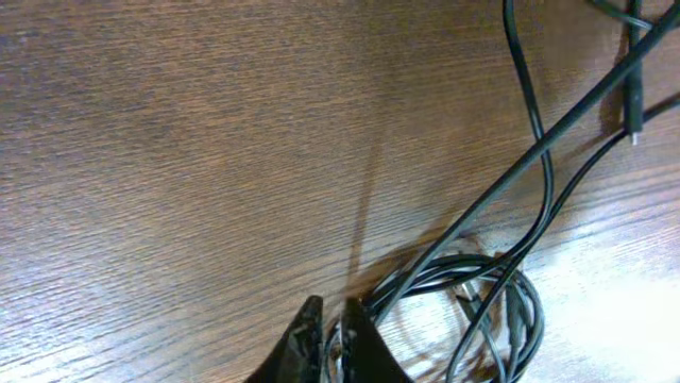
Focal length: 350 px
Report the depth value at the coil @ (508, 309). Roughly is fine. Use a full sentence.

Along the camera's viewing axis, the coil @ (508, 309) is 20 centimetres out.

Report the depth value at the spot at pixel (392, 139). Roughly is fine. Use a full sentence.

Along the camera's viewing axis, the spot at pixel (392, 139) is 15 centimetres out.

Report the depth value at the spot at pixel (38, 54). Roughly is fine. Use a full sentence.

Along the camera's viewing axis, the spot at pixel (38, 54) is 10 centimetres out.

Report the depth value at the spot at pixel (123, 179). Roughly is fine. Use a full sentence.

Along the camera's viewing axis, the spot at pixel (123, 179) is 12 centimetres out.

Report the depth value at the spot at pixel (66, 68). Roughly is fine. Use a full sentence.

Along the camera's viewing axis, the spot at pixel (66, 68) is 11 centimetres out.

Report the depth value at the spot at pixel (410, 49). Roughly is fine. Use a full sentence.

Along the camera's viewing axis, the spot at pixel (410, 49) is 14 centimetres out.

